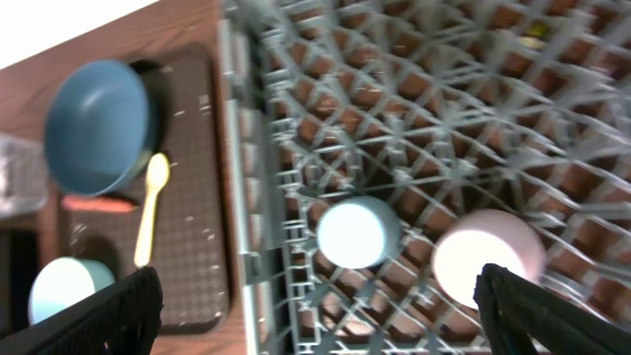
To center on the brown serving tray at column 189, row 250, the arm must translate left.
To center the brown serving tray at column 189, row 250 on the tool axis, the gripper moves 7 inches left and 8 inches down.
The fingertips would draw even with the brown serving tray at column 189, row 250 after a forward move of 11 inches.
